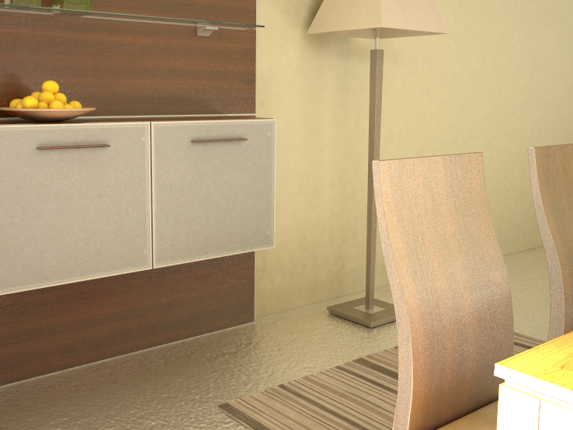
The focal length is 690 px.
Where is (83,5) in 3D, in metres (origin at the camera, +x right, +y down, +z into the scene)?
(-0.74, -0.77, 2.47)

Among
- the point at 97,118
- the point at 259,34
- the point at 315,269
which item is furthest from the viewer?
the point at 315,269

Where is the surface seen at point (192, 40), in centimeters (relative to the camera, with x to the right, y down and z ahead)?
(-42, -77, 301)

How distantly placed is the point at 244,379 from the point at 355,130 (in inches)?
64.0

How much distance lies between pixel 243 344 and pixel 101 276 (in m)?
0.90

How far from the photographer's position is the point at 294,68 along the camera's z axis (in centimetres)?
347

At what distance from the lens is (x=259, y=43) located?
331 cm

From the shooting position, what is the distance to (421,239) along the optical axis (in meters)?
1.43

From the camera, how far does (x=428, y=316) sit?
1.39 metres

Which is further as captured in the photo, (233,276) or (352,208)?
(352,208)

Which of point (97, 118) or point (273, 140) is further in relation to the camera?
point (273, 140)

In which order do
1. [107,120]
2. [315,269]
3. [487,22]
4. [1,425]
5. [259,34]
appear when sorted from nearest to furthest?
[1,425]
[107,120]
[259,34]
[315,269]
[487,22]

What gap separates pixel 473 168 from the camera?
5.13 feet

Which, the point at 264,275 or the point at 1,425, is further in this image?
the point at 264,275

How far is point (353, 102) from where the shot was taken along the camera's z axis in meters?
3.78

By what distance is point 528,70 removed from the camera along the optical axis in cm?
487

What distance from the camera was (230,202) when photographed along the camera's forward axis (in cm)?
285

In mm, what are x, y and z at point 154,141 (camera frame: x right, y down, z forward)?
(-498, -277, 2579)

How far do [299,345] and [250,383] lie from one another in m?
0.47

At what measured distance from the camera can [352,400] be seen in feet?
8.62

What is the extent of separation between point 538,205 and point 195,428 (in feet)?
4.51

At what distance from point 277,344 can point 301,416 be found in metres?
0.72

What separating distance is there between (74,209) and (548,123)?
3882 millimetres
